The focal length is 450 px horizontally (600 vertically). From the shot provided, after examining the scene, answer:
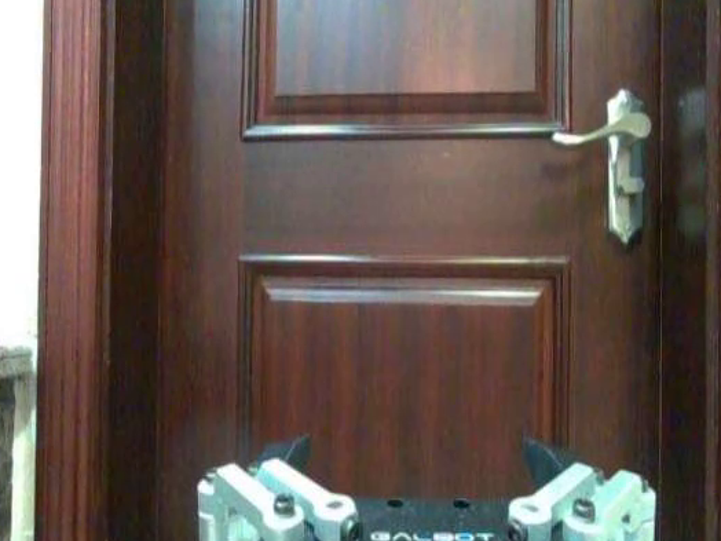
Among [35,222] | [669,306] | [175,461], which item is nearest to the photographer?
[669,306]

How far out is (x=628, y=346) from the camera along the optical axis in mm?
543

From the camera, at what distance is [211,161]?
0.639m

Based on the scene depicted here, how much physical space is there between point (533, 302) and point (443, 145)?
0.639 feet

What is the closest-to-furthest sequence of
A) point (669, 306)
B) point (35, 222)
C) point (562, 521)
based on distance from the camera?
point (562, 521)
point (669, 306)
point (35, 222)

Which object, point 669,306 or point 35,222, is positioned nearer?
point 669,306

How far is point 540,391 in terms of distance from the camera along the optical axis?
559 mm

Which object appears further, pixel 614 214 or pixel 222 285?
pixel 222 285

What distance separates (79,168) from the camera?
0.548m

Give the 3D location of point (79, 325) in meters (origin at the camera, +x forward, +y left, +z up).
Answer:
(0.537, 0.319, -0.048)

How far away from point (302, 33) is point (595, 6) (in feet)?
1.283

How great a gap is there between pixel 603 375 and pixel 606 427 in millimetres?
50

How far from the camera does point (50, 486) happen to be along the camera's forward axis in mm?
530

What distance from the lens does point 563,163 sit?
569 millimetres

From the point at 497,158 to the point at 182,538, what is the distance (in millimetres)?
571

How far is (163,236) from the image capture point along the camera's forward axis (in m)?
0.638

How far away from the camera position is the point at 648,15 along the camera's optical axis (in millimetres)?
562

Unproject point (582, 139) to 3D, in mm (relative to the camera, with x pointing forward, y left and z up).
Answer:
(516, -266, 117)

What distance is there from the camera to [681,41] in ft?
1.688

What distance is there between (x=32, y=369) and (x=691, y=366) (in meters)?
0.747

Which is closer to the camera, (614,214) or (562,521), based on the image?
(562,521)

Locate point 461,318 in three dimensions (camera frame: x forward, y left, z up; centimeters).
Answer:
(57.9, -13.5, -4.7)

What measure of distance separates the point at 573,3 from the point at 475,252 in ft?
0.911
